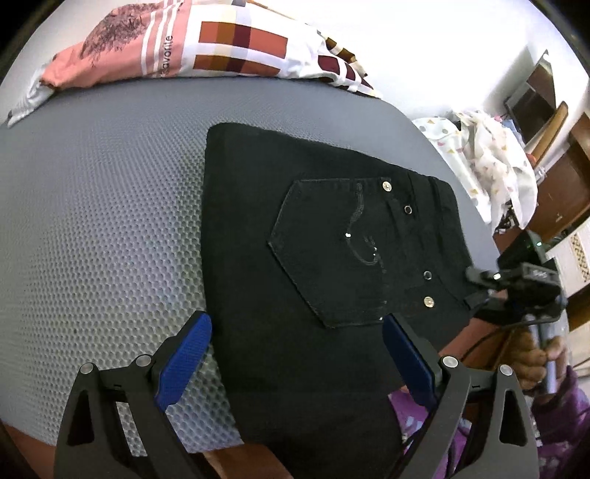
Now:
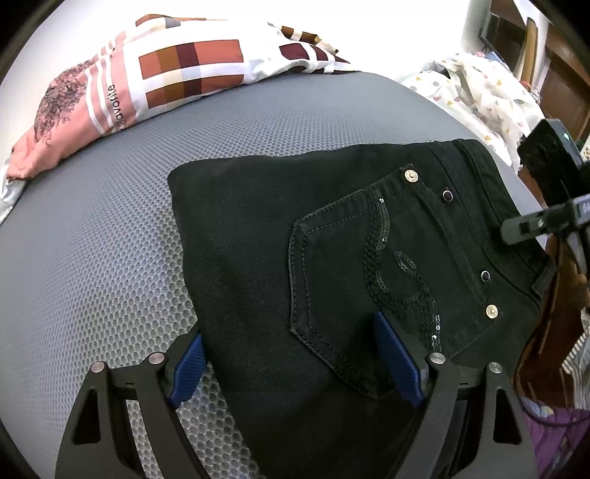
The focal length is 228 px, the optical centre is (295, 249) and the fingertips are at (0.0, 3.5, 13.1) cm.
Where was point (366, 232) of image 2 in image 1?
[345, 206]
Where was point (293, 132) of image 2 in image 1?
[305, 128]
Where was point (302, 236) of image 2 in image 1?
[298, 190]
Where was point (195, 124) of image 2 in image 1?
[225, 96]
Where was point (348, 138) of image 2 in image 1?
[347, 145]
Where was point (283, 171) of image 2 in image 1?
[296, 146]
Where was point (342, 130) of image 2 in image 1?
[344, 140]
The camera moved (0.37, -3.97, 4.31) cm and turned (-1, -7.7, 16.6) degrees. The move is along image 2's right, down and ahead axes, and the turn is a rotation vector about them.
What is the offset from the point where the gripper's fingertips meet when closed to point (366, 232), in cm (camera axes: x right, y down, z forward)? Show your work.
In image 1: (345, 206)
Lens distortion: small
Corrected for the turn = (345, 206) rotated by (1, 7.7, -16.6) degrees = (362, 183)
Parallax in y = 183 - 232 = -49 px
Pixels from centre = 183 - 249 = -66 px
Depth = (focal length * move down - pixels from centre * move ahead) / parallax = (228 * (-3.97) - (-66) * 4.31) / (-49) = (-905.16 - (-284.46)) / (-49) = -620.7 / (-49) = 12.7 cm
Right of the camera: about 4.1 cm
Down from the camera: about -1.0 cm
Offset = (right, down, depth) - fingertips = (4.1, -1.0, 12.7) - (0.0, 3.5, 13.1) = (4.1, -4.5, -0.4) cm
Between the fingers? no
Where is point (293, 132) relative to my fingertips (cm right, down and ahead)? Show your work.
In image 1: (305, 128)
Lens distortion: too large to triangulate
Depth by eye: about 24.2 cm
Right of the camera: about -0.3 cm
Down from the camera: about -13.6 cm
Offset = (right, down, depth) - fingertips = (-0.3, -13.6, 24.2) - (0.0, 3.5, 13.1) = (-0.3, -17.1, 11.1) cm
Between the fingers? no
